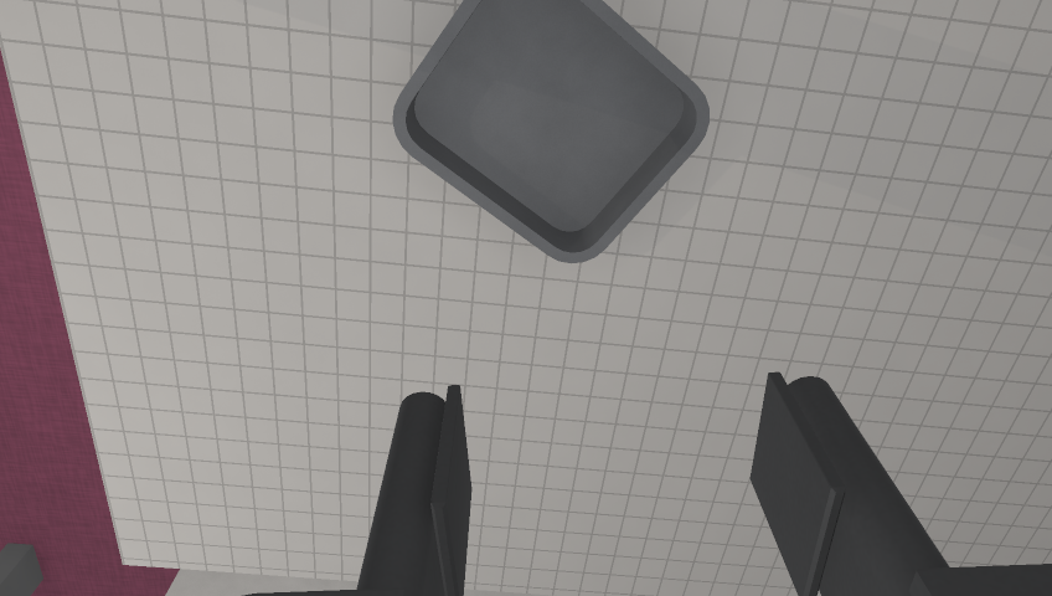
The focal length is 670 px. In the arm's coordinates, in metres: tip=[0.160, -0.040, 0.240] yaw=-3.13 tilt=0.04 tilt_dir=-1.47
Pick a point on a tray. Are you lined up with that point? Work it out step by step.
Tray: at (551, 118)
Where the gripper would land: (549, 102)
Gap right in the picture ≈ 0.000 m
Gap up in the picture ≈ -0.009 m
Picture right, in the arm's axes = (cos(yaw), sin(yaw)) = (cos(-3.13), sin(-3.13)) = (-1.000, -0.012)
Picture up, in the arm's axes = (-sin(yaw), cos(yaw)) = (0.012, -1.000)
Move = gap right · picture right + gap up · picture up = 0.000 · (-1.000, -0.012) + (-0.009) · (0.012, -1.000) = (0.000, 0.009) m
Target = tip + move = (0.160, -0.040) + (0.000, 0.009) = (0.160, -0.031) m
Length of the move = √(0.000² + 0.009²) = 0.009 m
Lined up (within 0.02 m)? 0.009 < 0.02, so yes
